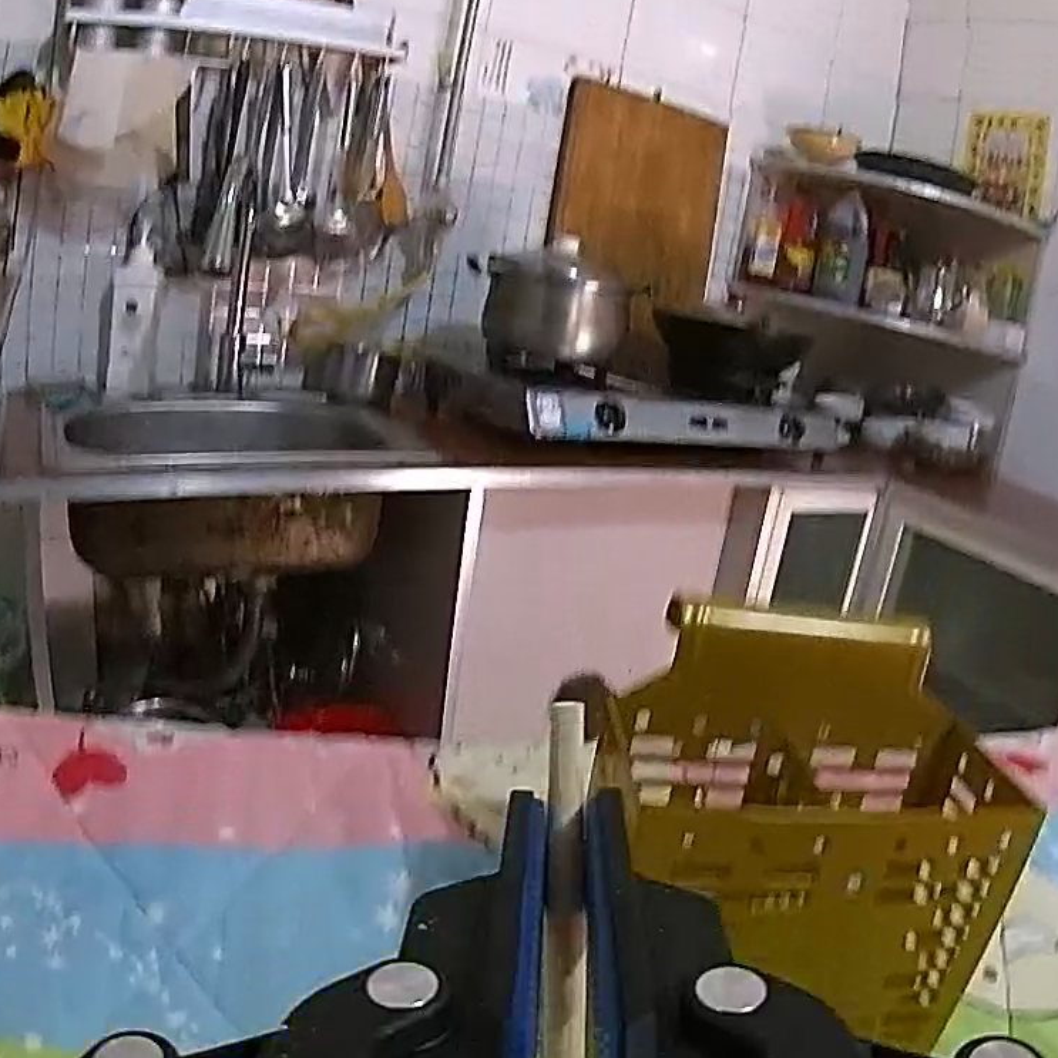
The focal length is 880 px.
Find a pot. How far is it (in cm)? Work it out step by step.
Pixel: (550, 309)
Endpoints: (480, 321), (631, 290)
Apparent span = √((631 - 480)² + (321 - 290)²) = 154 px
Physical span ≈ 24.9 cm
Depth = focal length · physical span / apparent span = 880 · 24.9 / 154 = 142.3 cm
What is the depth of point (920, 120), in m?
2.026
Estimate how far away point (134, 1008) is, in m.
0.273
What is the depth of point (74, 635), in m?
1.451
